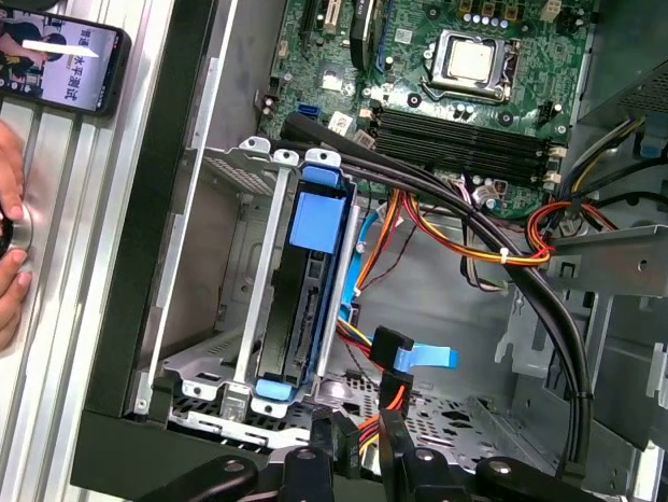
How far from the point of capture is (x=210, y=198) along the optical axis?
285 millimetres

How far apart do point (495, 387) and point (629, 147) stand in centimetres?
22.2

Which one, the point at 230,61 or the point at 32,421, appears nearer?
the point at 230,61

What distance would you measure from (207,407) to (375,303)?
0.575 feet

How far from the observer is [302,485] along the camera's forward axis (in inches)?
3.67

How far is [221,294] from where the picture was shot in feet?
1.158

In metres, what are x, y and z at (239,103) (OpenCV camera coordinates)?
(-0.068, -0.105, 0.305)

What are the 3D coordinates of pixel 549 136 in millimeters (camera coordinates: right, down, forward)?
(169, -90, 334)

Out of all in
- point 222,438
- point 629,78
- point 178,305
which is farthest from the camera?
point 629,78

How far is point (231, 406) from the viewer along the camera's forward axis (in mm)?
205

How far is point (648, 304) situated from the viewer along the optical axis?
20.6 centimetres

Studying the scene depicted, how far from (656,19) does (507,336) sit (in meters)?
0.220

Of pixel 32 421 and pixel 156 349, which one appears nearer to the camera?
pixel 156 349

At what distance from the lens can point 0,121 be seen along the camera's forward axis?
378 millimetres

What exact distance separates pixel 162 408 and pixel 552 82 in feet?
1.178

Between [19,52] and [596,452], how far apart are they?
0.525 metres

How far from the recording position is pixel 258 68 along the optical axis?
328 millimetres

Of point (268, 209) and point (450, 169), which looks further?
point (268, 209)

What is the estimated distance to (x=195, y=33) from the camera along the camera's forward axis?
0.195 metres

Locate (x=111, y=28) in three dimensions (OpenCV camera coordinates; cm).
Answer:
(-19.3, -19.3, 36.7)

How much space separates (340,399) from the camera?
0.920 ft

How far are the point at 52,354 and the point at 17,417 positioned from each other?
6.0 cm

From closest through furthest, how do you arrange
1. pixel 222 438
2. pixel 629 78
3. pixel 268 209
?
pixel 222 438 → pixel 629 78 → pixel 268 209
